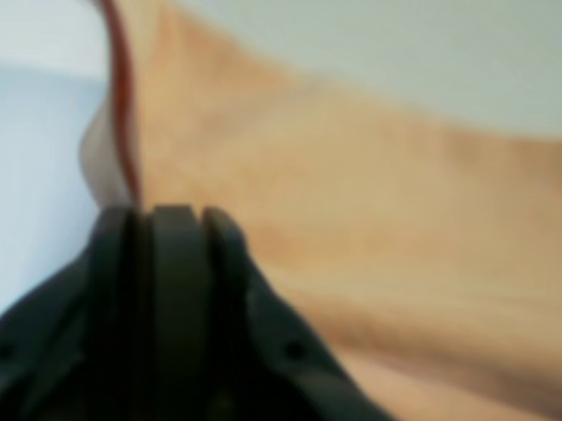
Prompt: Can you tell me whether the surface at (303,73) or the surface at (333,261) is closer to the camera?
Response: the surface at (333,261)

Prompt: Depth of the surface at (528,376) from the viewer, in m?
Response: 0.184 m

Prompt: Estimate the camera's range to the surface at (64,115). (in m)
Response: 0.192 m

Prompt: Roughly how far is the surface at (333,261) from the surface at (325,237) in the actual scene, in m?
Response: 0.007 m

